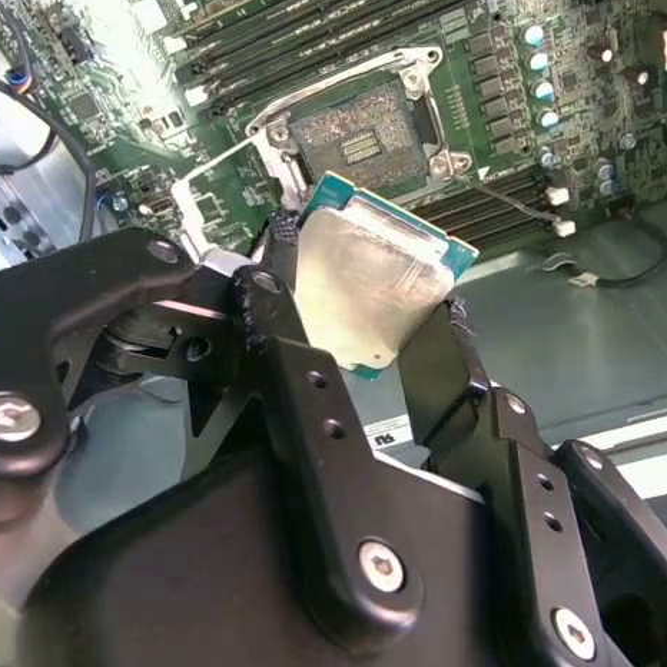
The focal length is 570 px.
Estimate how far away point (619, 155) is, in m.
0.29
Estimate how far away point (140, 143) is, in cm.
29.6
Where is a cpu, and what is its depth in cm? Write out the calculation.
Pixel: (372, 269)
Endpoints: (297, 246), (424, 315)
Size in pixels = sqrt((424 - 297)^2 + (315 - 246)^2) = 145 px
Actual size ≈ 3.9 cm
Distance from the camera = focal length * actual size / size in pixels = 570 * 3.9 / 145 = 15.3 cm
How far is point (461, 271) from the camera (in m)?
0.15
